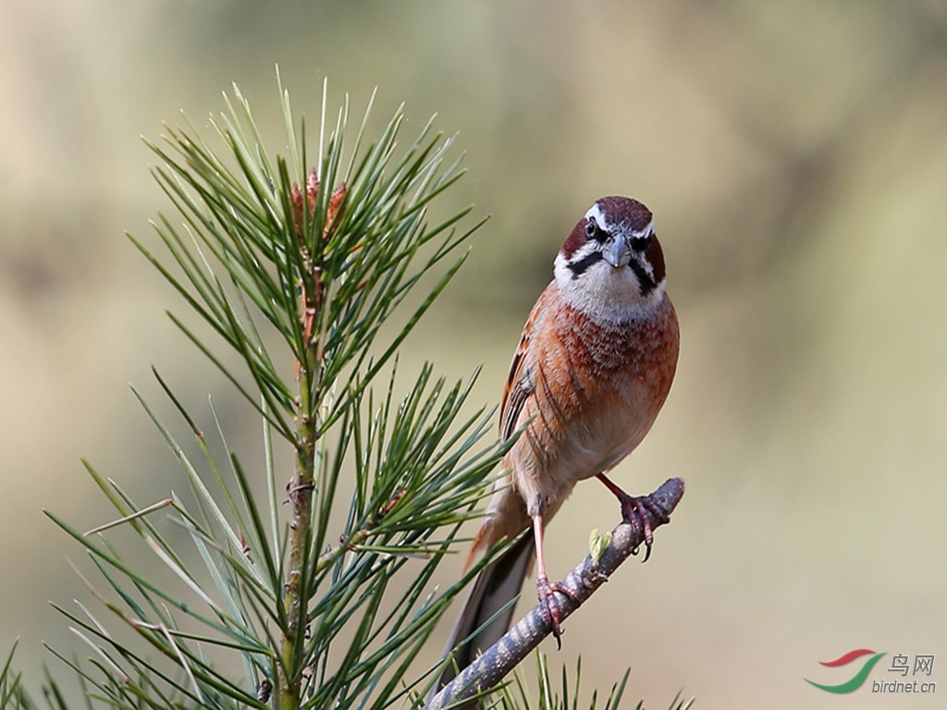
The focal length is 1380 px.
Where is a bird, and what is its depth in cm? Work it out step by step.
Position in the image: (575, 404)
Opposite edges: (442, 684), (643, 207)
Apparent size = sqrt((643 - 442)^2 + (684 - 207)^2) = 518 px
True size: about 13.5 cm
Distance = focal length * true size / apparent size = 1380 * 13.5 / 518 = 36.0 cm
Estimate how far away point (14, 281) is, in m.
0.469
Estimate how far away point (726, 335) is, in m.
0.455
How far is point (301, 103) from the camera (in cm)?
42.2
